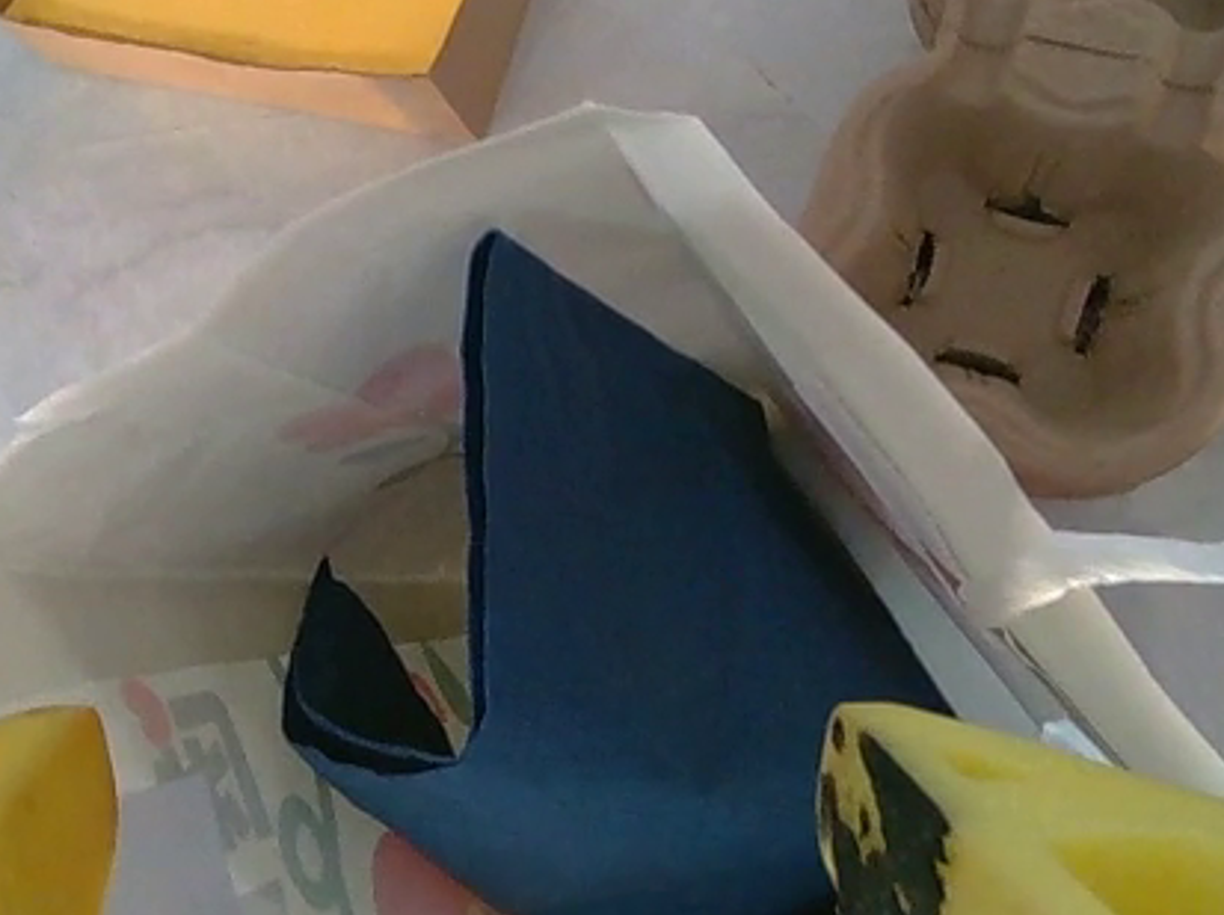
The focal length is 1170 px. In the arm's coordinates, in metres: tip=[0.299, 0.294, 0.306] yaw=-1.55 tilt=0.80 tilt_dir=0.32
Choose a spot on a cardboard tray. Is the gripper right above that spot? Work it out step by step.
Cardboard tray: at (484, 31)
Spot straight below the gripper: (628, 725)
Offset right in the image ~ -0.066 m
Offset up in the image ~ 0.222 m
Image right, in the arm's axes = (cos(yaw), sin(yaw)) = (cos(-1.55), sin(-1.55)) = (0.021, -1.000)
Image up, in the arm's axes = (-sin(yaw), cos(yaw)) = (1.000, 0.021)
Move = offset right * image right + offset up * image up = -0.066 * (0.021, -1.000) + 0.222 * (1.000, 0.021) = (0.221, 0.071) m
Goal = tip + move = (0.299, 0.294) + (0.221, 0.071) = (0.520, 0.365) m
Length of the move = sqrt(0.221**2 + 0.071**2) = 0.232 m
Lined up (within 0.02 m)? 0.232 >= 0.02, so no
